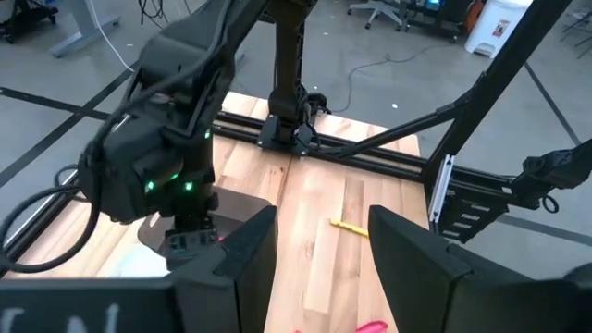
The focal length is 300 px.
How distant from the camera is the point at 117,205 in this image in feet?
0.830

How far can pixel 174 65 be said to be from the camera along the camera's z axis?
0.260 meters

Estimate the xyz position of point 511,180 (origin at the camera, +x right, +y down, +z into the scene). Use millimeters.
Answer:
(546, 30, 759)

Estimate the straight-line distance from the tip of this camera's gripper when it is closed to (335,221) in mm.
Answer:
528

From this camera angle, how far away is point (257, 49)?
2.784 m

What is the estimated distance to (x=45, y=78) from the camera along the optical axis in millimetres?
2097

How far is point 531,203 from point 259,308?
87.0 centimetres

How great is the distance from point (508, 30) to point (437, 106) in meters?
1.492

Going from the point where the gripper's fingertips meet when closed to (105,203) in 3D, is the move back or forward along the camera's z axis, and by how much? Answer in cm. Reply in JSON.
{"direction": "forward", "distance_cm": 14.7}

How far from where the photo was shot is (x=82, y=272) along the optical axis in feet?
1.616

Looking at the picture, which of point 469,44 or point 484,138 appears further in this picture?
point 469,44

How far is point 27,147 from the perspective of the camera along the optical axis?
170.5 cm

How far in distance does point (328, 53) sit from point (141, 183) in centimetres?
296.0

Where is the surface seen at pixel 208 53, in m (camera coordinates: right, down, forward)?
(-0.079, -0.102, 0.262)

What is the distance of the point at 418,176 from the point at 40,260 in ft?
2.560

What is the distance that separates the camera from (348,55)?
9.715 ft

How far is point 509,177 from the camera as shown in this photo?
0.777m

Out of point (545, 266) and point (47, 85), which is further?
point (47, 85)

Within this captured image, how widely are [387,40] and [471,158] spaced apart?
1795mm

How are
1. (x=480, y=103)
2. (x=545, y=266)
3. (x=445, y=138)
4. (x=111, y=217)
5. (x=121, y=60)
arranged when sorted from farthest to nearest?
1. (x=121, y=60)
2. (x=545, y=266)
3. (x=445, y=138)
4. (x=480, y=103)
5. (x=111, y=217)

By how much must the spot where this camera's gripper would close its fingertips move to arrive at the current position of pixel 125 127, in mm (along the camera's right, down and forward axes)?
(-153, -54, 137)

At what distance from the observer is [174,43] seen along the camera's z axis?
0.262 meters

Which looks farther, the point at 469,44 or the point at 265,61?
the point at 469,44

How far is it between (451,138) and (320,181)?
0.300m

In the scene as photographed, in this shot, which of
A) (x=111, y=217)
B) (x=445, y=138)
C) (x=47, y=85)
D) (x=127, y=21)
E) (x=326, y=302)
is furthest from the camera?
(x=127, y=21)

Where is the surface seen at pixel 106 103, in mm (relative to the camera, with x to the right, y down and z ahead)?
(-1309, -452, 2026)

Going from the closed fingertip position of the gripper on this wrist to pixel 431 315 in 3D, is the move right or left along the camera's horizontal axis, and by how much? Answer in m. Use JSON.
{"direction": "right", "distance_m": 0.020}
